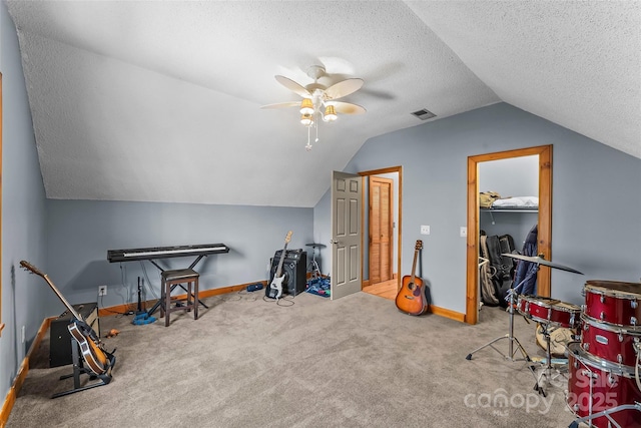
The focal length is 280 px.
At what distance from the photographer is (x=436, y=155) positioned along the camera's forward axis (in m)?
3.78

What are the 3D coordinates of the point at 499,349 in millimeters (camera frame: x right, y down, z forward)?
(1725, 1304, 2715)

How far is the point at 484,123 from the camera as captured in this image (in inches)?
131

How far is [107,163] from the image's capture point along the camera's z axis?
3.25 metres

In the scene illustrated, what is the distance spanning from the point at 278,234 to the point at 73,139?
316 centimetres

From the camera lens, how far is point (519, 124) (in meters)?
3.08

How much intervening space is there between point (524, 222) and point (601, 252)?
1782mm

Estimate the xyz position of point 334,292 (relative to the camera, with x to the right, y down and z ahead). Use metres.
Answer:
(0.21, 1.19, 4.28)

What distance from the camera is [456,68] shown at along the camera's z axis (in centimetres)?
245

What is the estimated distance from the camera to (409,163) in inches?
161

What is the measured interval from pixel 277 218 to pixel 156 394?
3.48m

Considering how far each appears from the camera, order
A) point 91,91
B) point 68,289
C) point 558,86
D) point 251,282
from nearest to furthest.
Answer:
1. point 558,86
2. point 91,91
3. point 68,289
4. point 251,282

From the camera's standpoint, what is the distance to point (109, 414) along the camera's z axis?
1.82 m

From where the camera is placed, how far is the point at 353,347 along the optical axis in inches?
108

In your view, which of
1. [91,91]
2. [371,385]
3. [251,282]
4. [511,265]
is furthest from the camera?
[251,282]

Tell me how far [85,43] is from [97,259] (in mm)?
2507

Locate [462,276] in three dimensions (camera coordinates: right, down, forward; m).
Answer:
(1.77, 0.77, 3.51)

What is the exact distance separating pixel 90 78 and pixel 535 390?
4.42m

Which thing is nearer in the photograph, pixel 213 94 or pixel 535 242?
pixel 213 94

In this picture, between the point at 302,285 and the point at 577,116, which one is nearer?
the point at 577,116

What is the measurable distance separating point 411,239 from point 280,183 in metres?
2.30

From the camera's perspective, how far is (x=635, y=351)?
1.54 m

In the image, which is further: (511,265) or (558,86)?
(511,265)
